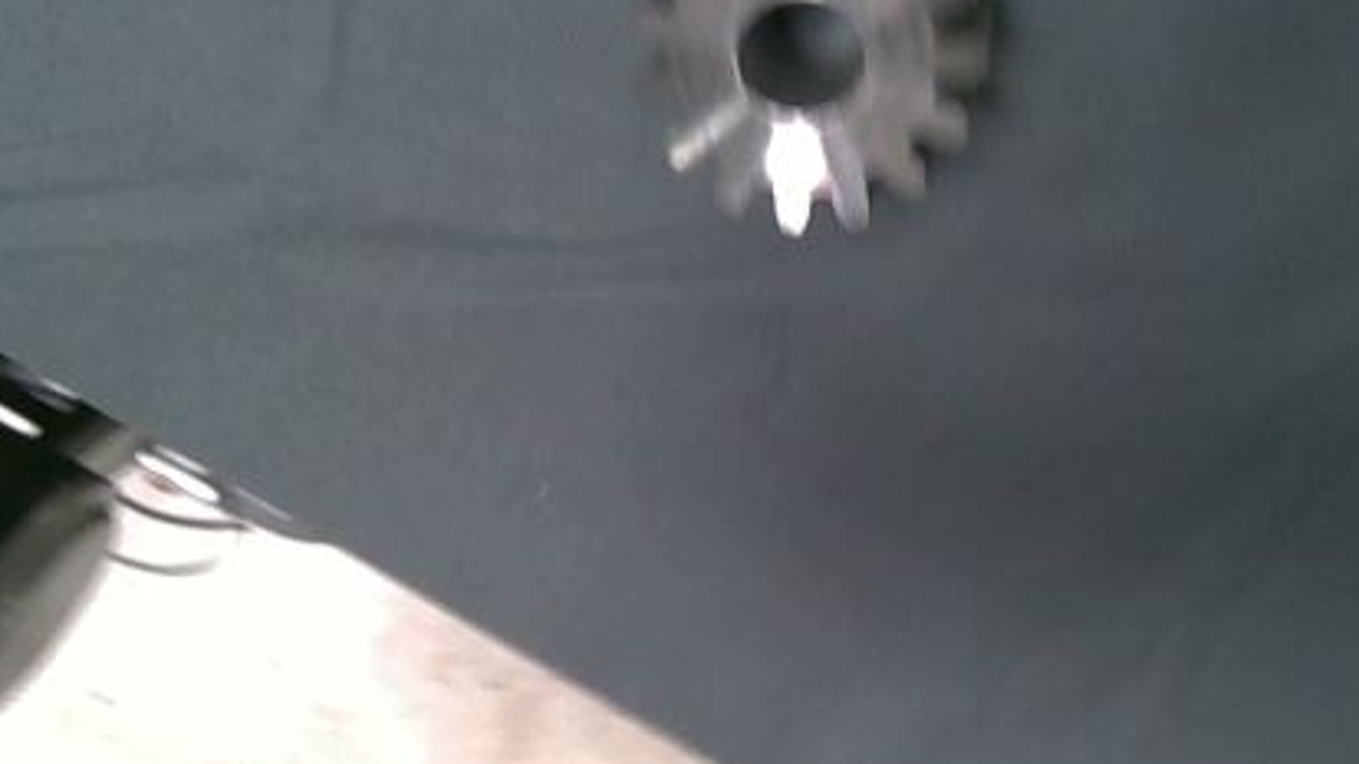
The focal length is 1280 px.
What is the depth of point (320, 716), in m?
1.837
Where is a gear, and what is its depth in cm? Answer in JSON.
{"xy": [820, 34], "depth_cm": 15.1}
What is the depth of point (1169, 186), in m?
0.172
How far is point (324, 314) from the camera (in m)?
0.210
